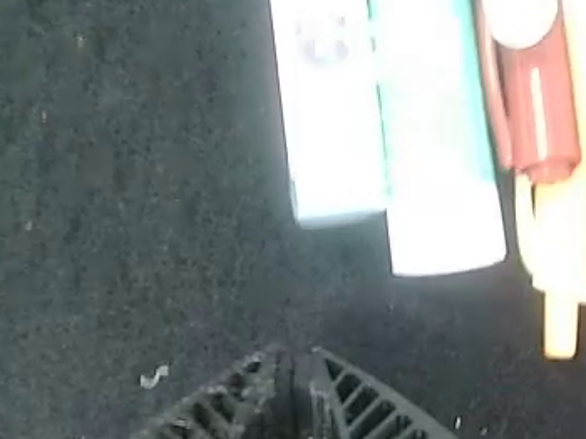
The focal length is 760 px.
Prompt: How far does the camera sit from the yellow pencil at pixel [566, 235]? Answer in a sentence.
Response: I'd estimate 14.1 cm.

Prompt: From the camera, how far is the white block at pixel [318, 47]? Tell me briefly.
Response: About 13.9 cm from the camera.

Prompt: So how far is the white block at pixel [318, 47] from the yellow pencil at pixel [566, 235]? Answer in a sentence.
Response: My estimate is 5.8 cm.

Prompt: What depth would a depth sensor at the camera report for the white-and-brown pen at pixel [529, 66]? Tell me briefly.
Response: About 13.8 cm from the camera.

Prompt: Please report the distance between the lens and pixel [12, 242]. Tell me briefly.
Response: About 14.5 cm from the camera.

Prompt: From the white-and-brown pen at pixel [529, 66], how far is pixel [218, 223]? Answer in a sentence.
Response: It's about 6.4 cm.

